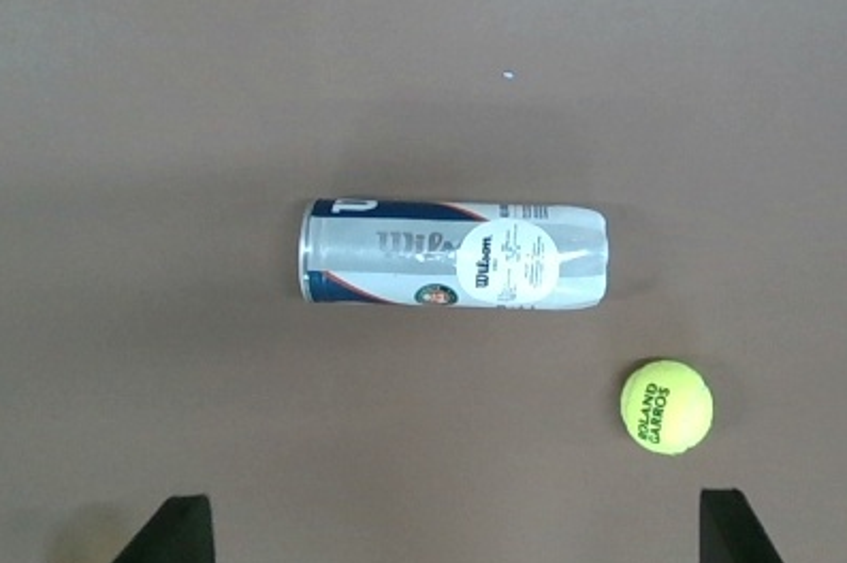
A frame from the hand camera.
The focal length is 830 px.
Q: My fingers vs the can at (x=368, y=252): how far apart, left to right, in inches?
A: Roughly 3.3in to the left.
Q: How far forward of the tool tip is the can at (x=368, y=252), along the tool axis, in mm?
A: It's 399mm.
